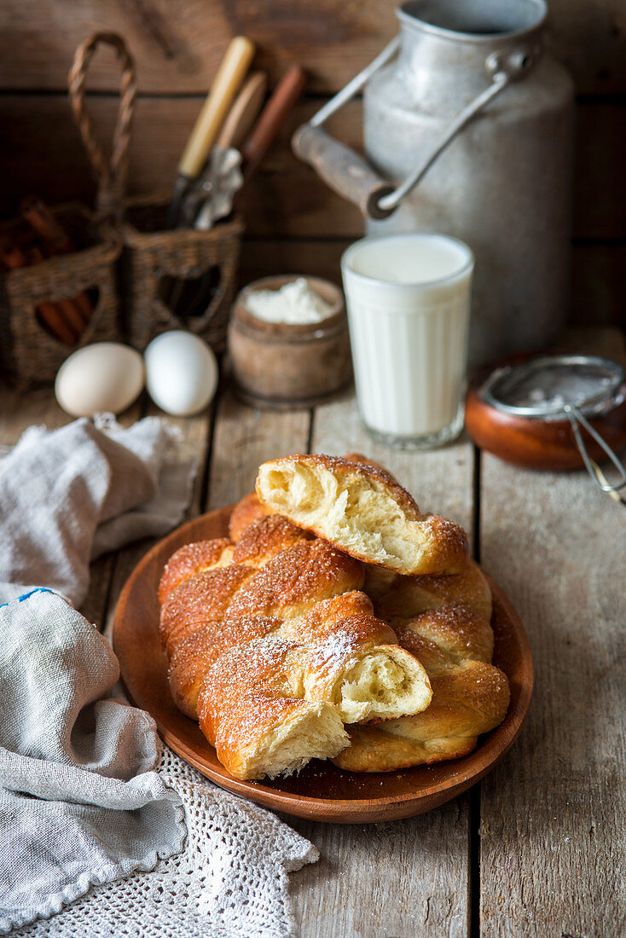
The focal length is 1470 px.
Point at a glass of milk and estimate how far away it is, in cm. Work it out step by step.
Position in the image: (409, 334)
Edge pixels: (405, 234), (414, 447)
Size in pixels = sqrt((414 - 405)^2 + (447 - 234)^2) = 213 px
Physical size ≈ 14.3 cm
Depth = focal length * physical size / size in pixels = 1470 * 14.3 / 213 = 98.7 cm
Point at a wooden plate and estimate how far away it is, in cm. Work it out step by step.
Position in the image: (316, 778)
Edge pixels: (117, 648), (488, 769)
Size in pixels = sqrt((488 - 117)^2 + (769 - 648)^2) = 390 px
Physical size ≈ 19.7 cm
Depth = focal length * physical size / size in pixels = 1470 * 19.7 / 390 = 74.3 cm
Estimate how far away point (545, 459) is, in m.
0.964
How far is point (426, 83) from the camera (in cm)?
100.3
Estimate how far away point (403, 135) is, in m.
1.017
